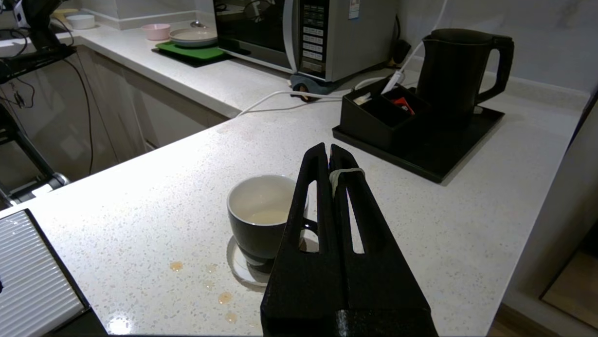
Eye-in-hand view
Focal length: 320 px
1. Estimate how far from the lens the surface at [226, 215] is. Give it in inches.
18.6 in.
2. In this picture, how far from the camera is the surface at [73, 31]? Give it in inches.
56.8 in.
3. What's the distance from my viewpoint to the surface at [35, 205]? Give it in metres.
0.486 m.
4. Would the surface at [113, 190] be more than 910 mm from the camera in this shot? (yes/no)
No.
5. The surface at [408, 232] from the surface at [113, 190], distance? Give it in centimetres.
46.8 cm.
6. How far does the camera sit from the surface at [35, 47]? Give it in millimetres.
1195 mm.
